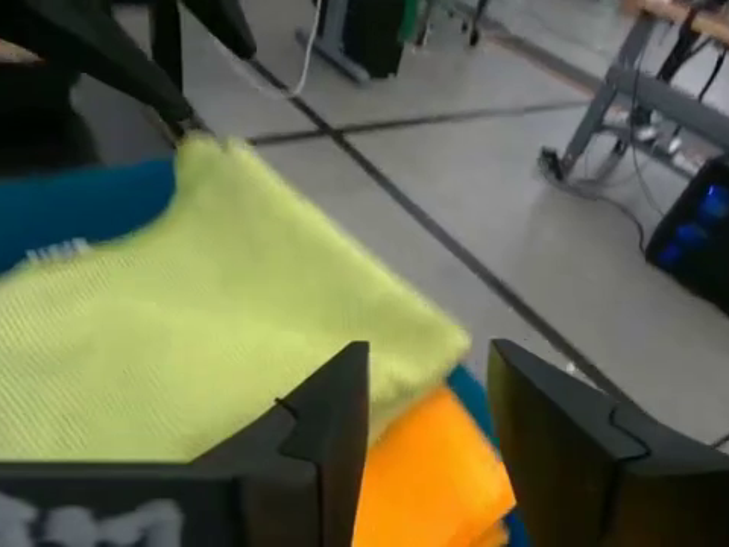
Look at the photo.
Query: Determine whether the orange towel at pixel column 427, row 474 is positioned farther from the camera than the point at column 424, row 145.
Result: no
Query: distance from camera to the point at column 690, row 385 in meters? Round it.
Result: 1.6 metres
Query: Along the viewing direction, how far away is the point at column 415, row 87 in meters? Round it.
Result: 3.0 metres
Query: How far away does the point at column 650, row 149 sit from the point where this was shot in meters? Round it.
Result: 2.5 metres
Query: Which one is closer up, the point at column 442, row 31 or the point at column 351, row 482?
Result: the point at column 351, row 482
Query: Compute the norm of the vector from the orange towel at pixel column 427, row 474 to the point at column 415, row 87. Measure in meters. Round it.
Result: 3.1 metres
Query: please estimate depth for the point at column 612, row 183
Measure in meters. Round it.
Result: 2.6 metres
